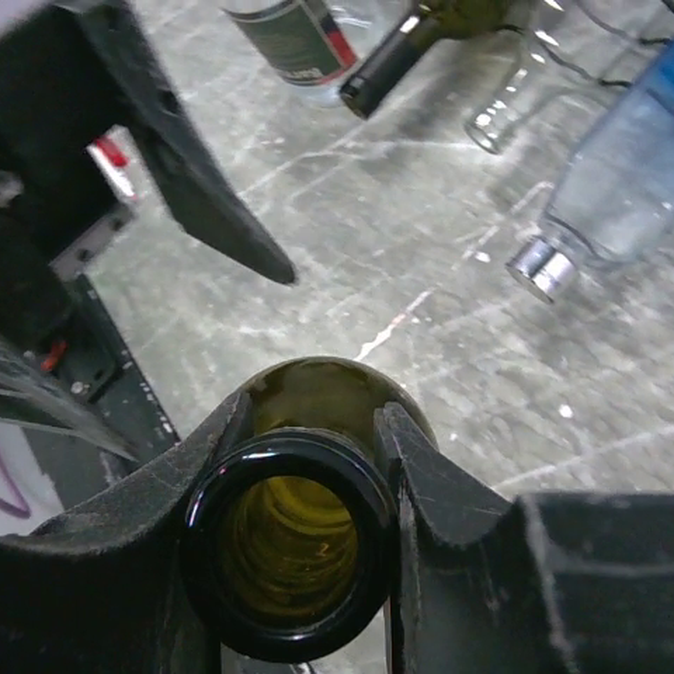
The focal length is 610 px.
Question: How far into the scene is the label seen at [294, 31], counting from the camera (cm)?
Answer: 40.3 cm

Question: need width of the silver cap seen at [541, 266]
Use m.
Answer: 0.031 m

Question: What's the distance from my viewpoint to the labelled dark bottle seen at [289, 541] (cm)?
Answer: 11.7 cm

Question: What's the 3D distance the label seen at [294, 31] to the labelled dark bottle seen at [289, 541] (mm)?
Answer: 374 mm

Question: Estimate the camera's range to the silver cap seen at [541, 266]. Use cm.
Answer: 32.1 cm

